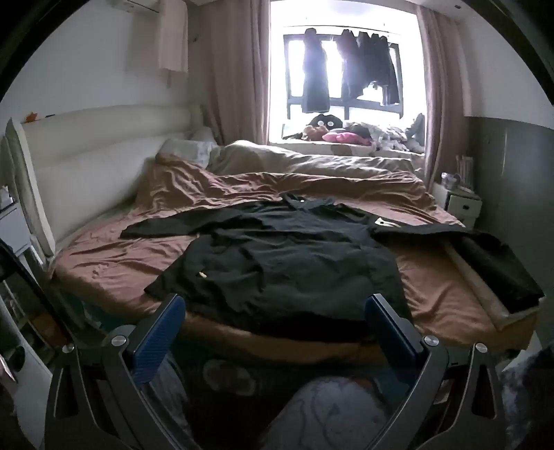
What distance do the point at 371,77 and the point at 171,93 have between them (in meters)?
1.860

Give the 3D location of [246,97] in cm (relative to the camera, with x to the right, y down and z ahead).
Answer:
(-22.5, -116.4, 155.8)

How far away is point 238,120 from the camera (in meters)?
1.682

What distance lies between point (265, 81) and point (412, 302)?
1.823m

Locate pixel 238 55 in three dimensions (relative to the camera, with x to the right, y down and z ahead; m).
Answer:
(-0.301, -1.551, 1.368)

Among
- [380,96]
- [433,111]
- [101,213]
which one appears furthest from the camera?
[380,96]

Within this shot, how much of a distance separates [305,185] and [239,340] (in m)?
0.902

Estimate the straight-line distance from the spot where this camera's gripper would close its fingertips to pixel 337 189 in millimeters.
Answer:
1004

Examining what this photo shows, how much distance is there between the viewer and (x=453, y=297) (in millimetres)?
336

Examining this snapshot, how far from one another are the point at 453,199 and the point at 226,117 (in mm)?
1996

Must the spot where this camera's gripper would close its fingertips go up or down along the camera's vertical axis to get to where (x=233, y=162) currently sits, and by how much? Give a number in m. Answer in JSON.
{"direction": "up", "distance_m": 0.518}

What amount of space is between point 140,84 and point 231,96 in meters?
0.810

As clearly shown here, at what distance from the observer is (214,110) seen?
167.9 centimetres

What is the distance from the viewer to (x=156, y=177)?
1.083 meters

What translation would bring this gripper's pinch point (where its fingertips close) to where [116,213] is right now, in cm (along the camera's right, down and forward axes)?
(-82.2, -14.6, 78.1)

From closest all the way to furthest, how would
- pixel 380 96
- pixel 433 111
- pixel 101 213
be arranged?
pixel 101 213 → pixel 433 111 → pixel 380 96

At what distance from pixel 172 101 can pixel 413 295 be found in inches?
75.17

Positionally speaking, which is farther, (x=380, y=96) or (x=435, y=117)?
(x=380, y=96)

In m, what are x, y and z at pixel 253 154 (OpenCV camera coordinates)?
(-0.126, -0.525, 1.344)

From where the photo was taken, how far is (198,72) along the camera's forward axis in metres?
1.472

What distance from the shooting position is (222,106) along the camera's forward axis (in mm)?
1617

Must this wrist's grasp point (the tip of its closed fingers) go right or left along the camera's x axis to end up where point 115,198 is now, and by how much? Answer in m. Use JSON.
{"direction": "left", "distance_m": 0.816}

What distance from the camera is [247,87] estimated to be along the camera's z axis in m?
1.515

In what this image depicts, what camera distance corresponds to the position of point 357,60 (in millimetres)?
1504

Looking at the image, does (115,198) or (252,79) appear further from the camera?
(252,79)

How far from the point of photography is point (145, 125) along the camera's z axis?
3.610 ft
